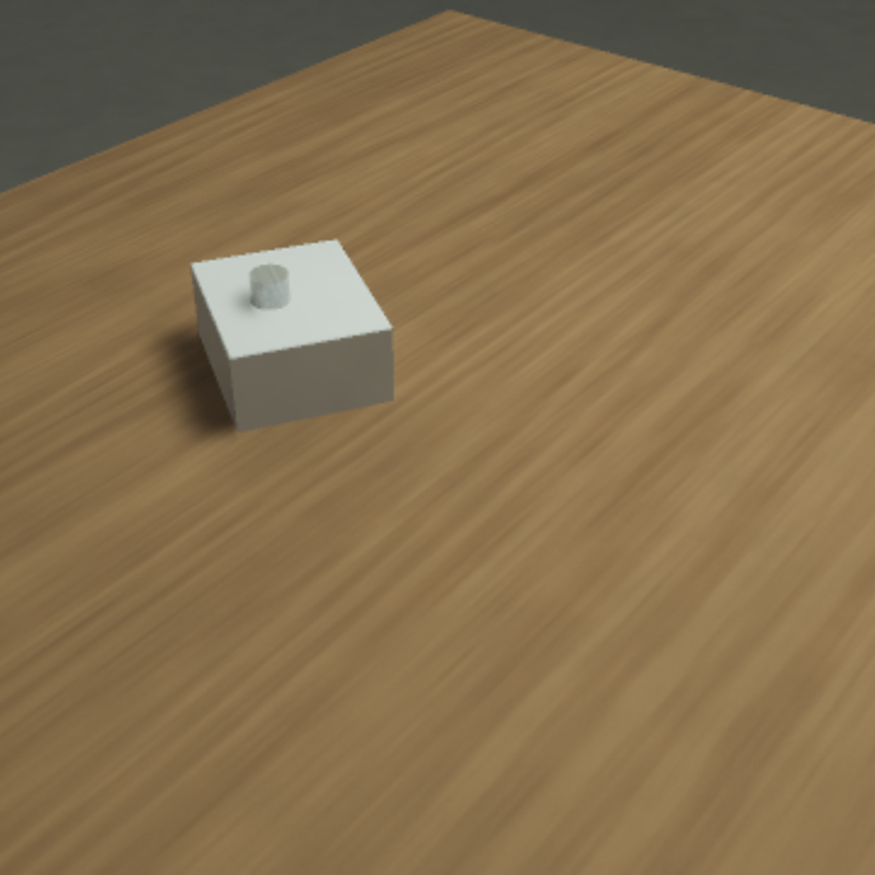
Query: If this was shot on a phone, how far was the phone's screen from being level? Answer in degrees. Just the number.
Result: 53
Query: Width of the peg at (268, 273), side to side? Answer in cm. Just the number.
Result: 1.3
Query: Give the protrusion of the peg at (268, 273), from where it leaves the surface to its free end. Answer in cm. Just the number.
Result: 1.0
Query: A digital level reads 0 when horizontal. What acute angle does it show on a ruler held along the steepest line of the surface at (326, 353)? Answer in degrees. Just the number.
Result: 89
